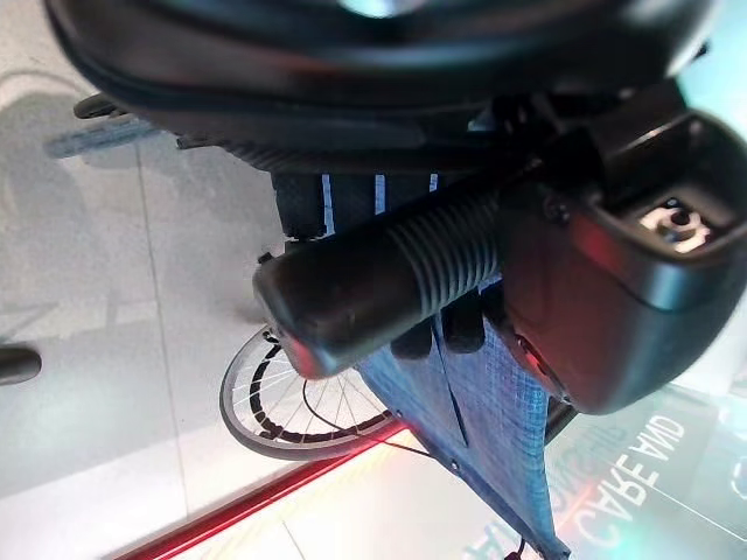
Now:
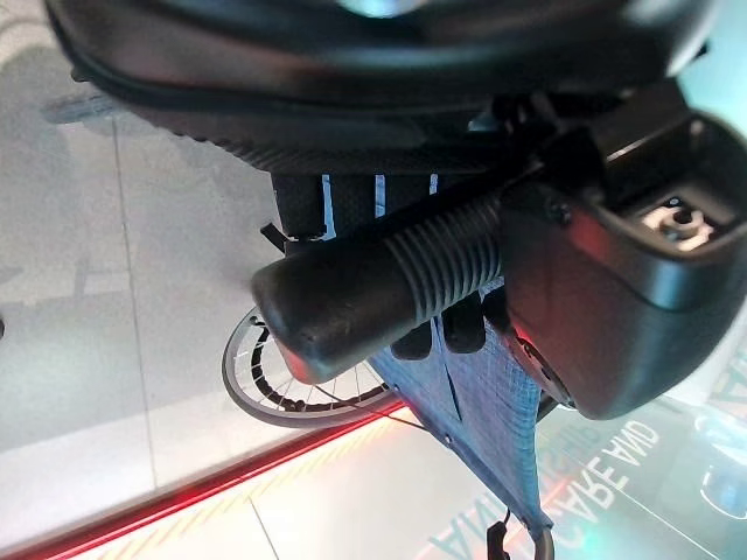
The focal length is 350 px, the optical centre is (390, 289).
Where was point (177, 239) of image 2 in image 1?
[201, 266]
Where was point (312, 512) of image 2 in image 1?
[343, 529]
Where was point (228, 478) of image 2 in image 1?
[257, 500]
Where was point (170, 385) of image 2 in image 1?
[199, 409]
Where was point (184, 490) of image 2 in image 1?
[217, 514]
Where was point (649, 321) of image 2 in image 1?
on the gripper
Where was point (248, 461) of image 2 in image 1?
[275, 481]
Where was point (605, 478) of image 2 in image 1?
[635, 476]
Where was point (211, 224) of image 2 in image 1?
[232, 249]
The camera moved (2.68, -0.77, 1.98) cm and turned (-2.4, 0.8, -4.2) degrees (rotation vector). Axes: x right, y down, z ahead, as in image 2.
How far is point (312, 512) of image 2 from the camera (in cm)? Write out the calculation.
Match in image 1: (343, 529)
Lens distortion: small
With the camera's turn undone = (343, 529) rotated by (2.4, -0.8, 4.2) degrees = (323, 504)
Parallax in x = 323 - 312 = 11 px
Pixels from centre = 323 - 390 = -67 px
Depth = (focal length × move right - pixels from centre × move ahead) / parallax = (350 × 2.68 - (-67) × 1.98) / 11 = (938 - (-132.66)) / 11 = 1070.66 / 11 = 97.3 cm
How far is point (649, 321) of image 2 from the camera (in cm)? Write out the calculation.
Match in image 1: it moves with the camera, so can't triangulate
Depth ≈ 4.9 cm
